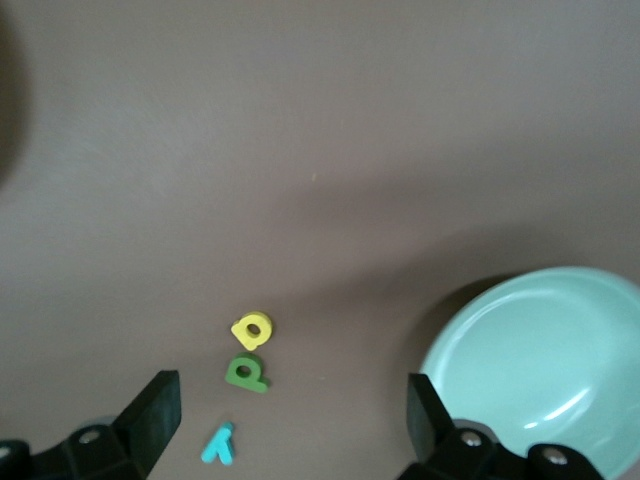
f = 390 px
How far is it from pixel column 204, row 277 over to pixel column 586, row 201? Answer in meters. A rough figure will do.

0.28m

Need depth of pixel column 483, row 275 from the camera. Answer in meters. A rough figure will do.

0.29m

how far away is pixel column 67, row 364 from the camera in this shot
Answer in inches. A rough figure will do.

11in

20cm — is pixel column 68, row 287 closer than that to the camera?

no

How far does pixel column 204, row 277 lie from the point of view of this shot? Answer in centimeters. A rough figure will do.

28cm

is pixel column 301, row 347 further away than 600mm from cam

no

